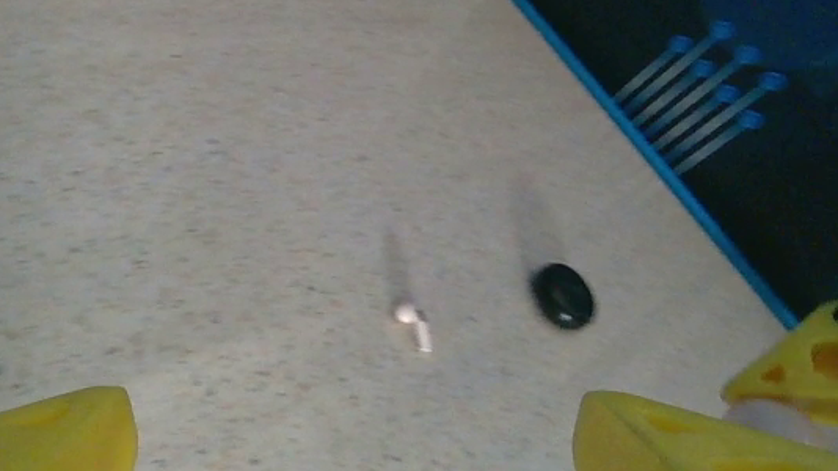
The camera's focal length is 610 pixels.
(1) the black round disc seen at column 562, row 295 how wide
Solution: 4.5 cm.
